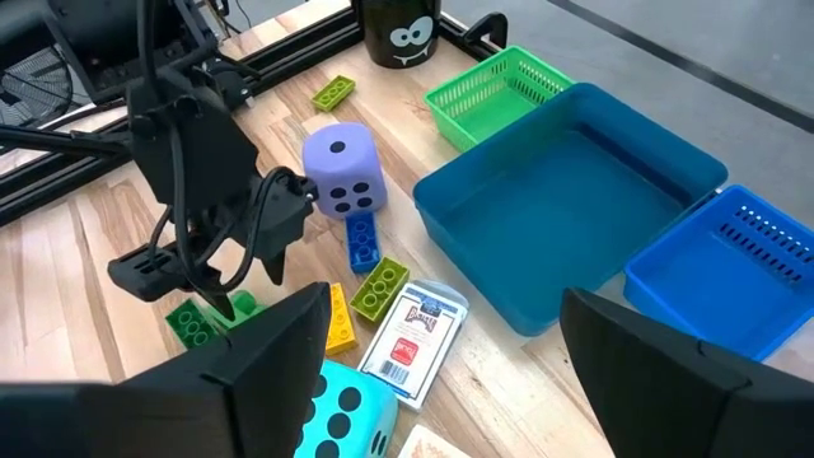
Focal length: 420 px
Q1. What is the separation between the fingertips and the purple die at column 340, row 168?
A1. 0.334 meters

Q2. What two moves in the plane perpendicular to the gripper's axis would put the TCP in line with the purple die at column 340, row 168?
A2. 0.081 meters to the left, then 0.034 meters down

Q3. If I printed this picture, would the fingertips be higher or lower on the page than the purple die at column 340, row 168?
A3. lower

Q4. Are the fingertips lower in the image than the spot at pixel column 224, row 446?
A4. no

